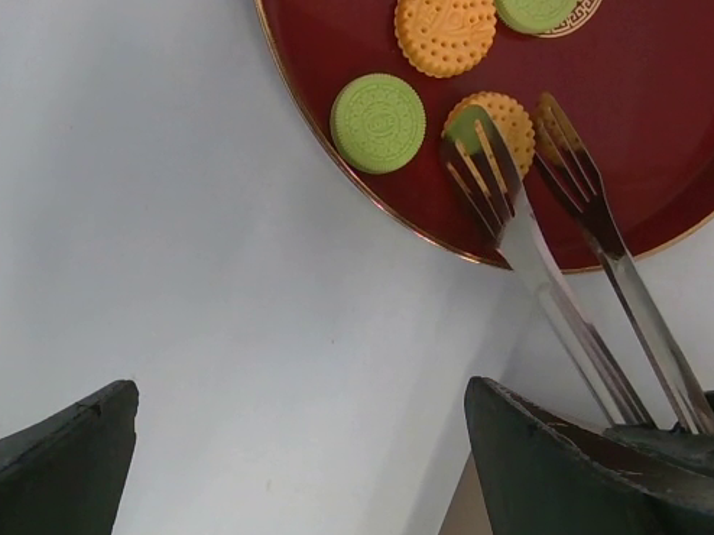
<question>If the red plate @ column 656, row 81 were slid sideways to the farther side edge of the photo, which edge would it reach, left or right?
1: right 2: left</question>
<answer>2</answer>
<question>Which border of the image, left or right, is nearer to the red plate @ column 656, row 81?
1: left 2: right</question>
<answer>2</answer>
